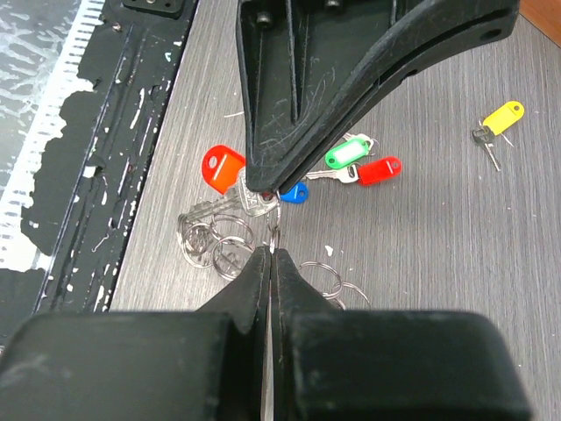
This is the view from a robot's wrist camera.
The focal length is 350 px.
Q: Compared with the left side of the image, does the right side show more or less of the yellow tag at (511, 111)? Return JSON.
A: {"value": "more"}
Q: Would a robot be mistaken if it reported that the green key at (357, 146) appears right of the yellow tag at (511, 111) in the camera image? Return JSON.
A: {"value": "yes"}
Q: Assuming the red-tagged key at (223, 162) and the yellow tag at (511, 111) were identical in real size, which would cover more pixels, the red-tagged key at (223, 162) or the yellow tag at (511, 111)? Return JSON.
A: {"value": "the red-tagged key"}
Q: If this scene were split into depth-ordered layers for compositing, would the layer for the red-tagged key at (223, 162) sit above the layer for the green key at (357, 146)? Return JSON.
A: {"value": "yes"}
